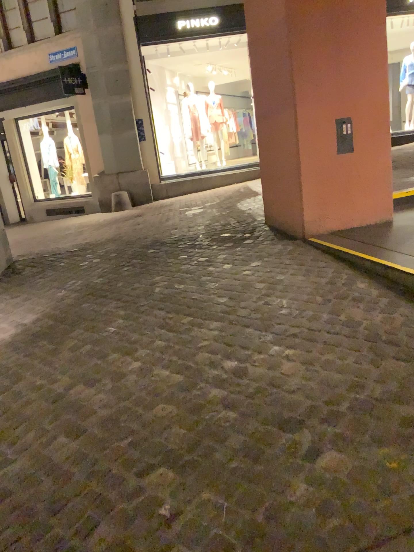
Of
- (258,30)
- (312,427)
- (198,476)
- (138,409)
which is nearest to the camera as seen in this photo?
(198,476)

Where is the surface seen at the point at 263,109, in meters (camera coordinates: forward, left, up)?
(4.25, -0.53, 1.48)

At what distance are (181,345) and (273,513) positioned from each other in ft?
4.47

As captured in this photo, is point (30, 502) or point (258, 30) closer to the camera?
point (30, 502)

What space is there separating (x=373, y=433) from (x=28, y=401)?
5.92 feet

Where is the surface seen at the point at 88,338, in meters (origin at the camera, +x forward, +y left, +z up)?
(3.15, 0.81, -0.47)

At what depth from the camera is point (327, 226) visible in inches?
169

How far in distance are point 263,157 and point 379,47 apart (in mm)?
1368

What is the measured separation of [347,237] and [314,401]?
2.29 meters

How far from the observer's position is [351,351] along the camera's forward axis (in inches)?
91.4

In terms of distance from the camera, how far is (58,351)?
10.0 feet

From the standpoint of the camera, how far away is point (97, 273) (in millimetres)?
4477

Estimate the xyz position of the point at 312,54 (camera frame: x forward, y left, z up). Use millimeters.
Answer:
(3918, -912, 1847)

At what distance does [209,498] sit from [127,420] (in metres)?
0.67

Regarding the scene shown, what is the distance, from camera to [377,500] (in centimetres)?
150

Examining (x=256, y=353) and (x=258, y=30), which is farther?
(x=258, y=30)

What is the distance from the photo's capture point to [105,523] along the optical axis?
162 centimetres

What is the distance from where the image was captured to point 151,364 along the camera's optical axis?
2643mm

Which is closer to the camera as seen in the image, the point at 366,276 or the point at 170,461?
the point at 170,461

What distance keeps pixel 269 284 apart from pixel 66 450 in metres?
1.84

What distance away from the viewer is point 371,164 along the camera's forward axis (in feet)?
13.8

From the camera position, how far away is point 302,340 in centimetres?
253

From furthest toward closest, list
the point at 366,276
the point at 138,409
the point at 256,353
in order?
the point at 366,276, the point at 256,353, the point at 138,409
